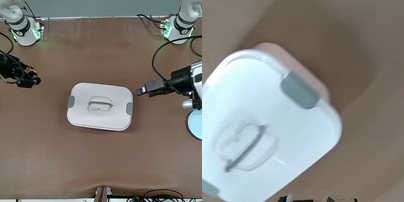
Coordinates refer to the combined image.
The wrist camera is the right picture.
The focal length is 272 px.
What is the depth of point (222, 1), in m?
0.51
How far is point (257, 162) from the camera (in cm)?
52.4
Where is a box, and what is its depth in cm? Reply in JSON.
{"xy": [232, 115], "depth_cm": 46.7}
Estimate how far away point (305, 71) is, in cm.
54.4
